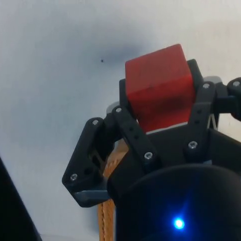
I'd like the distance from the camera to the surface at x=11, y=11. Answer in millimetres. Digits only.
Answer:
312
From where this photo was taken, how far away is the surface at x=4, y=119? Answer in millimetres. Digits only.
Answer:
411
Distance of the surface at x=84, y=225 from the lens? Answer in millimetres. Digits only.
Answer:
594
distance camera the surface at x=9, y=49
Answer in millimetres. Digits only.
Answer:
340
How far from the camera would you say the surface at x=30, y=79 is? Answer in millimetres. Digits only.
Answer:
366
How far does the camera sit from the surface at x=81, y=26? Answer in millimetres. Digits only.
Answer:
319
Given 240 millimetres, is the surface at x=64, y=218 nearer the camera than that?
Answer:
No.
